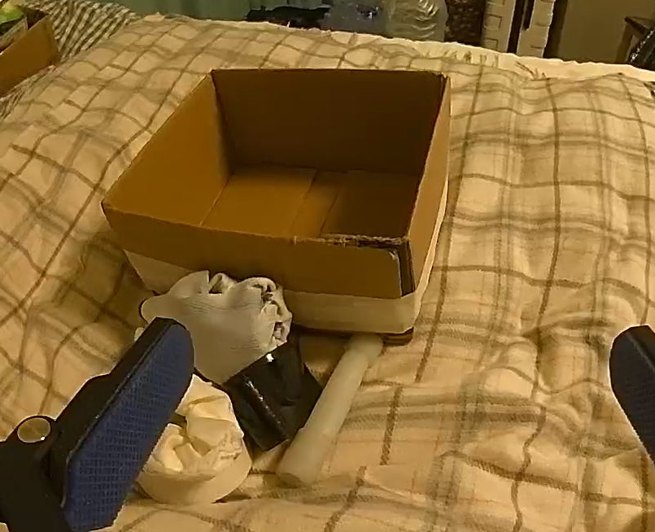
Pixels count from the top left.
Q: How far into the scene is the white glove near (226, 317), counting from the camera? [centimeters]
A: 31.2 cm
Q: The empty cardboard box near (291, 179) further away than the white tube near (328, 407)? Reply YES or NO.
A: YES
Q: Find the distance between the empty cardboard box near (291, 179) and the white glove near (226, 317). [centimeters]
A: 20.7 cm
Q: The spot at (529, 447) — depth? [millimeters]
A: 273 mm
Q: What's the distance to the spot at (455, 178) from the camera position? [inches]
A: 17.6 in
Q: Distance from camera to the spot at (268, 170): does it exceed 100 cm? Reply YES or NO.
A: NO
